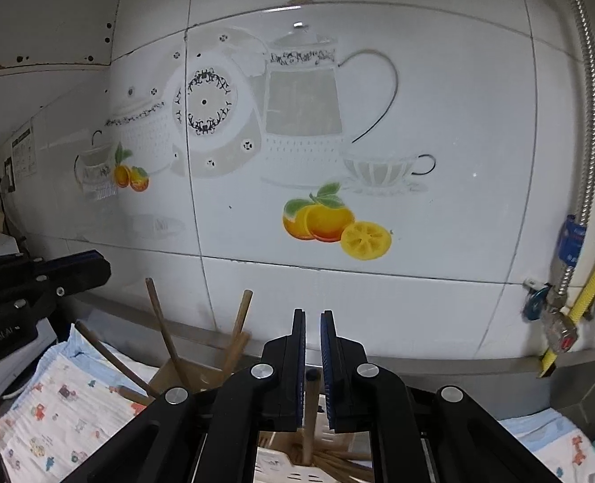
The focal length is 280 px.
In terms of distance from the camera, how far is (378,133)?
0.670 feet

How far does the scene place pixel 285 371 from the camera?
8.2 centimetres

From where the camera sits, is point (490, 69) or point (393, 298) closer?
point (490, 69)

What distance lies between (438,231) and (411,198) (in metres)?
0.039

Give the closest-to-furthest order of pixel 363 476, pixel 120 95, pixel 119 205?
pixel 363 476 < pixel 120 95 < pixel 119 205

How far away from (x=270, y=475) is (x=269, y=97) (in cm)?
36.9

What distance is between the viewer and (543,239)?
192 millimetres

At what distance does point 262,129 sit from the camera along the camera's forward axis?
8.90 inches

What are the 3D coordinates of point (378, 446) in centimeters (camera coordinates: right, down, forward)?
(2.0, 5.1, 5.2)

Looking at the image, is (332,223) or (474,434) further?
(332,223)

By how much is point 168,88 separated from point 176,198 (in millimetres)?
120

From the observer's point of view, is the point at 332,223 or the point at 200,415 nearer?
the point at 200,415

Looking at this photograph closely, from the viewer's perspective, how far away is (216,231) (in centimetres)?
27.9

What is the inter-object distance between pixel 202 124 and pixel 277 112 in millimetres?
76

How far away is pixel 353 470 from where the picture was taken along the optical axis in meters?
0.140

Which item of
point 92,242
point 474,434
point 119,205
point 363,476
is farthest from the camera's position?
point 92,242

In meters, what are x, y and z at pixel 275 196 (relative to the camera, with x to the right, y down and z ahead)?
(-0.020, -0.041, 0.248)

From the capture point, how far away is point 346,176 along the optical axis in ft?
0.739

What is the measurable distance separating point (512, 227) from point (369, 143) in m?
0.157

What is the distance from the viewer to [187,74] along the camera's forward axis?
0.716 ft

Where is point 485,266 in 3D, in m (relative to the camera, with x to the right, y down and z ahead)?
(0.183, 0.023, 0.220)

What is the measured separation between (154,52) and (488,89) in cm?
32.6

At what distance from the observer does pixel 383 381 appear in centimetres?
7.4
